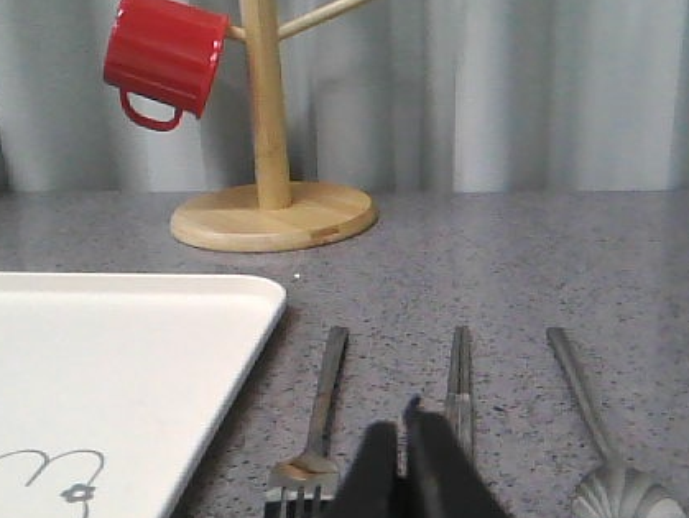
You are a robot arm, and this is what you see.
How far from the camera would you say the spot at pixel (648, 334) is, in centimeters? I'd estimate 39.7 cm.
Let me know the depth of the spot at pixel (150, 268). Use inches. Somewhere near 20.4 in.
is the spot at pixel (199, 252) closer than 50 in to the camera Yes.
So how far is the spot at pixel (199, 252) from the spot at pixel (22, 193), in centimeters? Somewhere around 24.2 cm.
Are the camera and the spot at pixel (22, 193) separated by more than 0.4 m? Yes.
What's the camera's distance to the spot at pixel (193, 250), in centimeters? 54.9 cm.
